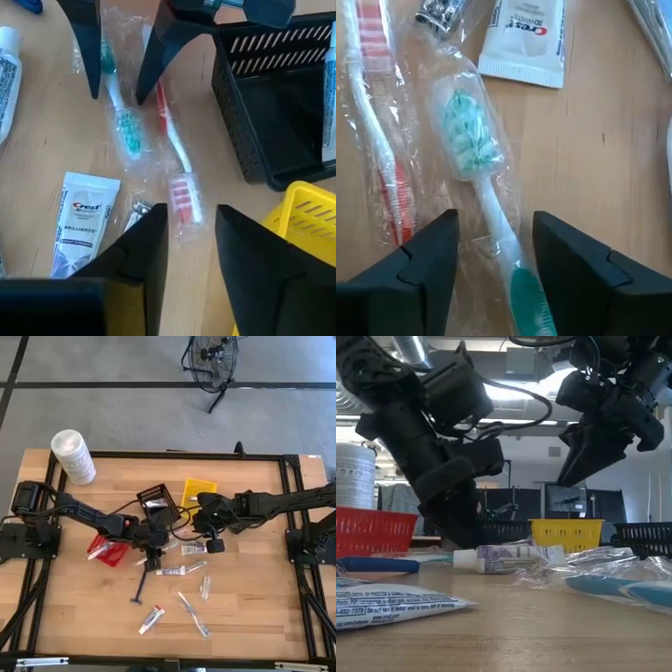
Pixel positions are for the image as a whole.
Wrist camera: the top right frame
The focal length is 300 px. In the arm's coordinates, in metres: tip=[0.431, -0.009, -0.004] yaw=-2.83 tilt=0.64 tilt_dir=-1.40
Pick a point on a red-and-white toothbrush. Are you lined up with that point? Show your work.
Red-and-white toothbrush: at (378, 140)
Where the gripper would land if lowered straight down: (494, 223)
Offset right in the image: about -0.044 m
Offset up in the image: about 0.031 m
Image right, in the arm's axes = (cos(yaw), sin(yaw)) = (cos(-2.83), sin(-2.83)) = (-0.952, -0.307)
Image up, in the arm's axes = (-sin(yaw), cos(yaw)) = (0.307, -0.952)
Move = offset right * image right + offset up * image up = -0.044 * (-0.952, -0.307) + 0.031 * (0.307, -0.952) = (0.051, -0.016) m
New position = tip + move = (0.431, -0.009) + (0.051, -0.016) = (0.482, -0.025) m
Length of the move = sqrt(0.051^2 + (-0.016)^2) = 0.053 m
Lined up (within 0.02 m)? 0.053 >= 0.02, so no
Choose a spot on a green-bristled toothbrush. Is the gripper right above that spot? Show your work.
Green-bristled toothbrush: at (478, 176)
Where the gripper would land if lowered straight down: (494, 223)
Offset right in the image: about -0.007 m
Offset up in the image: about 0.015 m
Image right, in the arm's axes = (cos(yaw), sin(yaw)) = (cos(-2.83), sin(-2.83)) = (-0.952, -0.307)
Image up, in the arm's axes = (-sin(yaw), cos(yaw)) = (0.307, -0.952)
Move = offset right * image right + offset up * image up = -0.007 * (-0.952, -0.307) + 0.015 * (0.307, -0.952) = (0.011, -0.012) m
New position = tip + move = (0.431, -0.009) + (0.011, -0.012) = (0.442, -0.021) m
Length of the move = sqrt(0.011^2 + (-0.012)^2) = 0.016 m
Lined up (within 0.02 m)? 0.016 < 0.02, so yes
